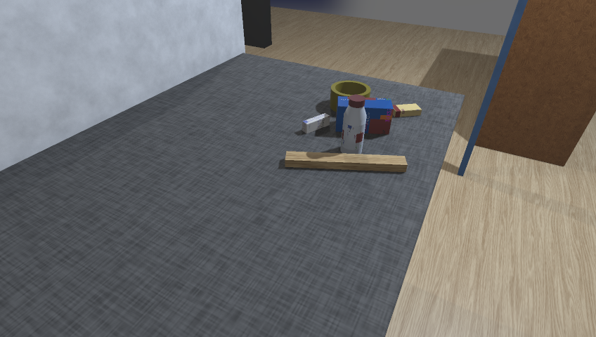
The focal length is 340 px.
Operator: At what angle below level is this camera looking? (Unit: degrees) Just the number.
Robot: 37
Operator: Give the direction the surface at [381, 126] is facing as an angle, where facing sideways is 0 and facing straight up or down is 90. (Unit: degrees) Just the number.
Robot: 0
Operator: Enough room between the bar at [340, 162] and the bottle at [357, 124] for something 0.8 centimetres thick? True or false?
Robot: true
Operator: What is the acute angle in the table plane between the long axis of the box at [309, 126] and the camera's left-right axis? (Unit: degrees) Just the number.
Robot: 37
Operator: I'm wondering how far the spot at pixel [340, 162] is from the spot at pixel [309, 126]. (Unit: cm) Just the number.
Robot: 14.4
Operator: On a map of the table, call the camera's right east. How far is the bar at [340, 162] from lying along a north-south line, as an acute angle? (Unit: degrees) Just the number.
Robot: 86
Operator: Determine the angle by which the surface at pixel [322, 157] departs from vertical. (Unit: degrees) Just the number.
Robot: 89
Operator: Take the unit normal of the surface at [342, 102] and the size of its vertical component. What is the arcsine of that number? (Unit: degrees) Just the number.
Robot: 89
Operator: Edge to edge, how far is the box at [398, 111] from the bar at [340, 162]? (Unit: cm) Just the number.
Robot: 18.8
